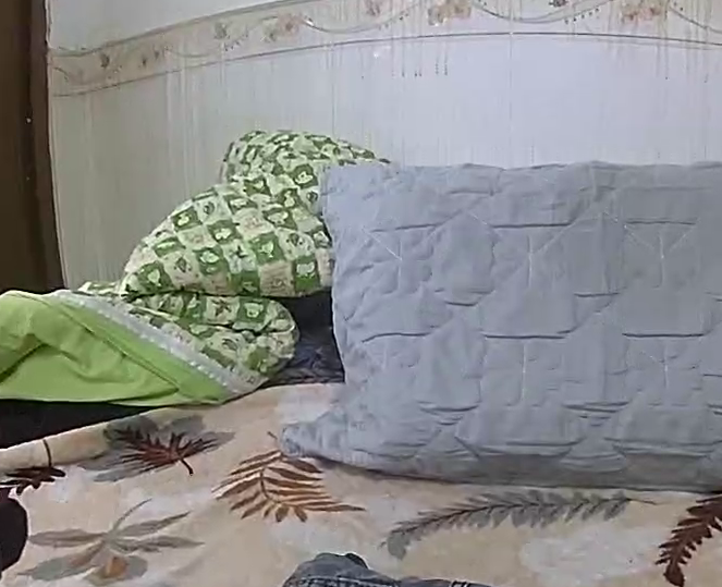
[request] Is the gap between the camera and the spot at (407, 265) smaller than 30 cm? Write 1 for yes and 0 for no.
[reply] 0
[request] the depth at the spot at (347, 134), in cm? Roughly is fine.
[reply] approximately 112 cm
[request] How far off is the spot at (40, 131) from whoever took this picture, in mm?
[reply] approximately 1248 mm
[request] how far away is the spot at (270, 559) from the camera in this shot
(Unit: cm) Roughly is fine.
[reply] approximately 51 cm
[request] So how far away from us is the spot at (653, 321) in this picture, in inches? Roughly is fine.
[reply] approximately 24 in
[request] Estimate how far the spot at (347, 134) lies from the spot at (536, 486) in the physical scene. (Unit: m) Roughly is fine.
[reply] approximately 0.72 m
